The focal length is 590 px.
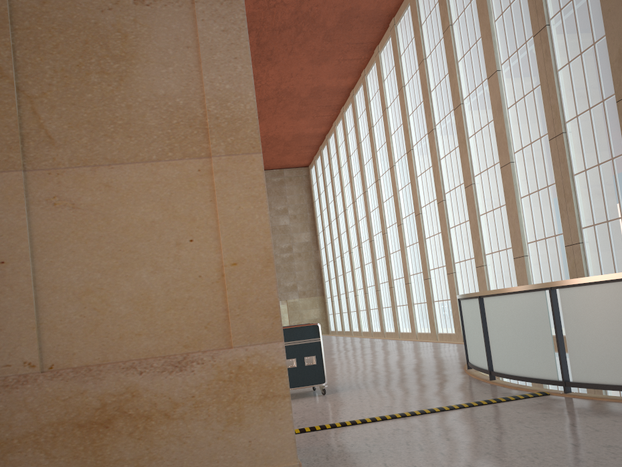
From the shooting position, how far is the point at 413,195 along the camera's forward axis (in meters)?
32.4

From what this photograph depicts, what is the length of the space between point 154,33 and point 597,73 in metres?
14.7

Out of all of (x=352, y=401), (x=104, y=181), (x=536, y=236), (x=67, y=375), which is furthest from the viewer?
(x=536, y=236)

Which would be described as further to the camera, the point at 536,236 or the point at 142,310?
the point at 536,236

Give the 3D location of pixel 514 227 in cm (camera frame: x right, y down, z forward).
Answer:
(758, -20, 2209)

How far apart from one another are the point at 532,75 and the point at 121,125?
17.5 metres

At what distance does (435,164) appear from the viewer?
29049mm

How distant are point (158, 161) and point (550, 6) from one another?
1704 centimetres

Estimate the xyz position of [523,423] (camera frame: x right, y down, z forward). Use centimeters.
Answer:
(271, 243, 740)

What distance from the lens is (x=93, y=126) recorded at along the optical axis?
250 inches

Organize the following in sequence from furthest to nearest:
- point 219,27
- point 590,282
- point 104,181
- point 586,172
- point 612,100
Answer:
point 586,172 → point 612,100 → point 590,282 → point 219,27 → point 104,181

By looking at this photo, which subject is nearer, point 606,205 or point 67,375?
point 67,375

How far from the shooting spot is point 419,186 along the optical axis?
104ft

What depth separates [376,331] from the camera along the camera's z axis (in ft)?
140

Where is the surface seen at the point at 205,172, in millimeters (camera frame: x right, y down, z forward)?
(-1138, -650, 6462)

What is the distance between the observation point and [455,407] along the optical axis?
8.98m

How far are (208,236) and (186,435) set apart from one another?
208 cm

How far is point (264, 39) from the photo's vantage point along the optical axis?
34.0 m

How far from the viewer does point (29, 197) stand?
20.1 feet

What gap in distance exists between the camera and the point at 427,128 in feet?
97.6

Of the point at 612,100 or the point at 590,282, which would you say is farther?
the point at 612,100

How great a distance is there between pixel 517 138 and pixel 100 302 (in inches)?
742

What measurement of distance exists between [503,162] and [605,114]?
18.9 ft
